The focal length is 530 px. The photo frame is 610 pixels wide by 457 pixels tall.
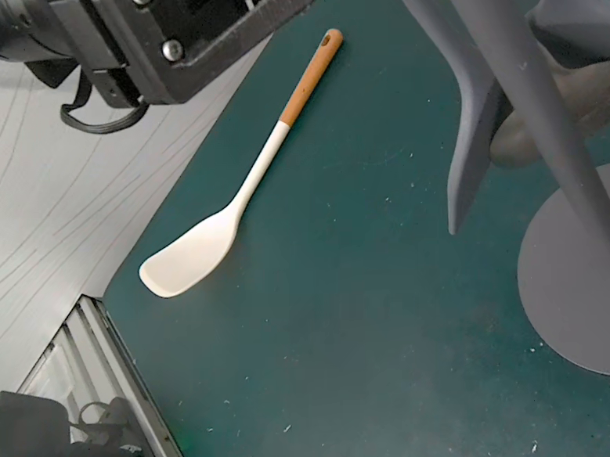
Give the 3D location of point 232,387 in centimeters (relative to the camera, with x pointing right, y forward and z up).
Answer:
(-6.4, 51.7, -14.0)

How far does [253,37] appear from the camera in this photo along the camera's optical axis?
0.686 feet

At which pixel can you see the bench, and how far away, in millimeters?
[346,419], 416 millimeters

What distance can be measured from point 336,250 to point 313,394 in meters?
0.12

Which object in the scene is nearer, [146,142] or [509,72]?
[509,72]

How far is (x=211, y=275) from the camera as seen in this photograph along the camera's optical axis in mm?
614

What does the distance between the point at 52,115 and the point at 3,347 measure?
0.964ft

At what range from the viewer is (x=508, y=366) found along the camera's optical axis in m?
0.34

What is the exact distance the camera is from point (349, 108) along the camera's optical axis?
577 mm

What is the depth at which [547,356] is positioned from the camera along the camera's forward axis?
1.082ft

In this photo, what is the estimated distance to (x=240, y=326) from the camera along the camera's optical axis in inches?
21.49

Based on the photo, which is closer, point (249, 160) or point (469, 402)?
point (469, 402)

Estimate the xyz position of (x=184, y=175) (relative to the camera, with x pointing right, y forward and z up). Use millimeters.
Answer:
(-156, 752, 68)

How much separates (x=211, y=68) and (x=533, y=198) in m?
0.27

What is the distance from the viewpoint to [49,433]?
1.515ft

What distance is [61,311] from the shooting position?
776 mm

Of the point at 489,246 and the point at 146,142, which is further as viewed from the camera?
the point at 146,142

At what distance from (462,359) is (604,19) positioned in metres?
0.24
